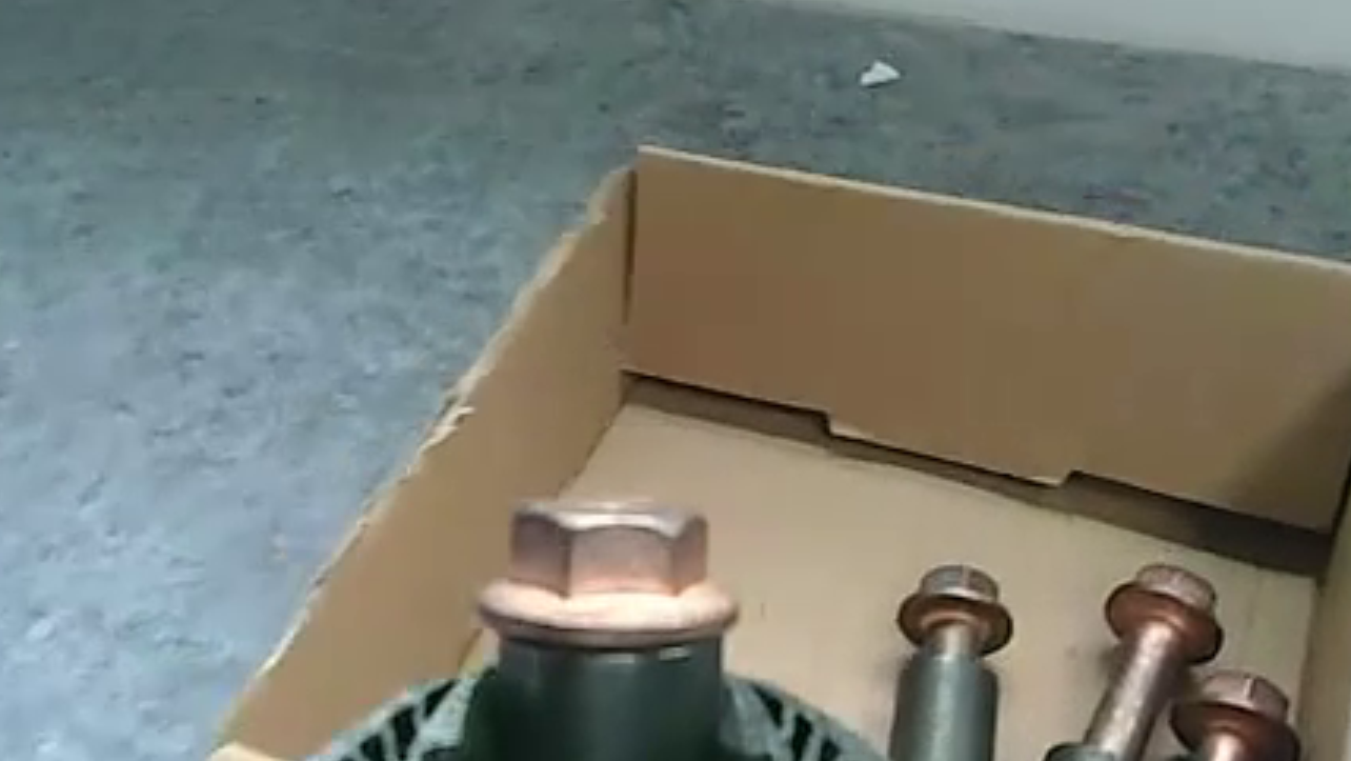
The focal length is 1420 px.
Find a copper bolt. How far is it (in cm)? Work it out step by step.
Location: (1160, 614)
Endpoints: (1141, 752), (1173, 565)
Size in pixels = √((1173 − 1141)² + (752 − 565)²) = 190 px
Real size ≈ 3.4 cm
Depth = focal length × real size ÷ size in pixels = 1420 × 3.4 ÷ 190 = 25.4 cm
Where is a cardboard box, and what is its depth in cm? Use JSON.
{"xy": [894, 380], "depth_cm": 29.1}
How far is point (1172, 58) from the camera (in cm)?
39.6
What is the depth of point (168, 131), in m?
0.419
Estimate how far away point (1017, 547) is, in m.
0.281
